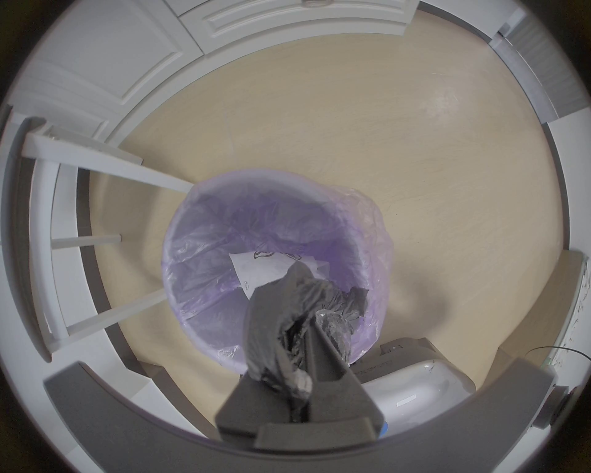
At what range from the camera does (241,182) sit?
0.14 meters

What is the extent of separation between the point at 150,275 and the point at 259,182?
606 mm

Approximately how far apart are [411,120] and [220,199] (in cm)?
53.4

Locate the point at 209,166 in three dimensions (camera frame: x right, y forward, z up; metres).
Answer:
(-0.245, 0.394, 0.198)

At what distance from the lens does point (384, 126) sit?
340mm

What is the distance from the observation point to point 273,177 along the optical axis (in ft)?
0.44

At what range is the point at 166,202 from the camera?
0.41m

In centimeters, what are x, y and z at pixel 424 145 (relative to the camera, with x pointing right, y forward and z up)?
(36.0, 33.0, 25.4)

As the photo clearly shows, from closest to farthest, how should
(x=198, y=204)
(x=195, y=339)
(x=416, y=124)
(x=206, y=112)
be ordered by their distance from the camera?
(x=198, y=204) < (x=195, y=339) < (x=416, y=124) < (x=206, y=112)

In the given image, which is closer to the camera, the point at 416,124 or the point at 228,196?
the point at 228,196

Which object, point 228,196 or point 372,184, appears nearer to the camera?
point 228,196

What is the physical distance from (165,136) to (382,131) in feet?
2.29

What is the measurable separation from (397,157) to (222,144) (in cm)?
47.3

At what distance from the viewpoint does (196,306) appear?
0.570 ft

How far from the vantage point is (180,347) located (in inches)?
17.76

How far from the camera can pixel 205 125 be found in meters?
0.39

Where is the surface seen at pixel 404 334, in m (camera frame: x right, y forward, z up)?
(0.321, 0.368, -0.289)

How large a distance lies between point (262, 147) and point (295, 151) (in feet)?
0.29

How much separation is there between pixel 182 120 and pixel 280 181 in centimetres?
57.0

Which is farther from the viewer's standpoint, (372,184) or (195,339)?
(372,184)

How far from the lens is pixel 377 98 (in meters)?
0.33

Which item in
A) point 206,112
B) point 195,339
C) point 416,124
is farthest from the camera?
point 206,112

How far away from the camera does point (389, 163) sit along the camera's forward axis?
1.139ft
